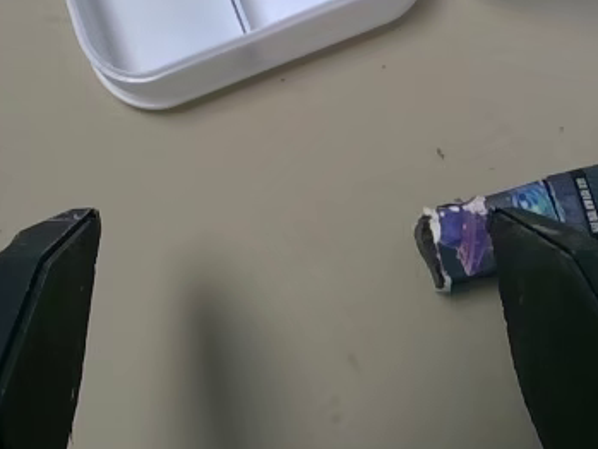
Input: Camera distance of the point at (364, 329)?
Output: It's about 6.0 in away.
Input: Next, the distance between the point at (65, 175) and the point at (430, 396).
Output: Somewhere around 3.9 in.
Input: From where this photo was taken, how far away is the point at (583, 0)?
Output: Approximately 6.4 in.
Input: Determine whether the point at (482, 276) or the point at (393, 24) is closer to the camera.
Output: The point at (482, 276) is closest.
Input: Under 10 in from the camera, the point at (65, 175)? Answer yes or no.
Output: Yes
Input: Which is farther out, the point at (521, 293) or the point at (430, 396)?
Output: That would be the point at (430, 396).
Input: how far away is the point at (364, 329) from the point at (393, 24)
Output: approx 2.9 in
